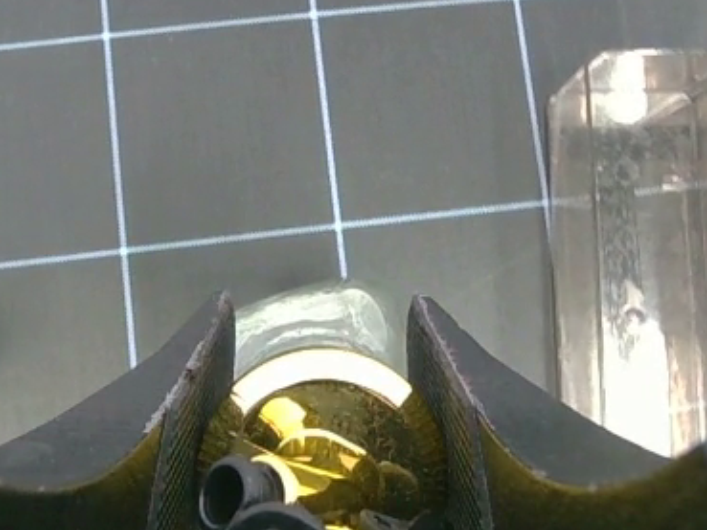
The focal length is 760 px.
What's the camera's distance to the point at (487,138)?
375 mm.
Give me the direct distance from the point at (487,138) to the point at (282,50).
112 mm.
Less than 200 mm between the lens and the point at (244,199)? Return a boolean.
False
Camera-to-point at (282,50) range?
371 mm.
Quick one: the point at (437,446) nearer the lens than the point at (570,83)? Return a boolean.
True
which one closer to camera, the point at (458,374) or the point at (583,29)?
The point at (458,374).
